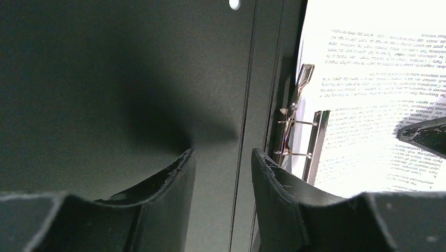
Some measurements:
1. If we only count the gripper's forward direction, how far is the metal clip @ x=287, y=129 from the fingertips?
In the pointing direction, the distance still to close between the jaws and the metal clip @ x=287, y=129 is 3.1cm.
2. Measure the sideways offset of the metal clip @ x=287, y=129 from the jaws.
The left/right gap between the gripper fingers and the metal clip @ x=287, y=129 measures 5.1cm to the right.
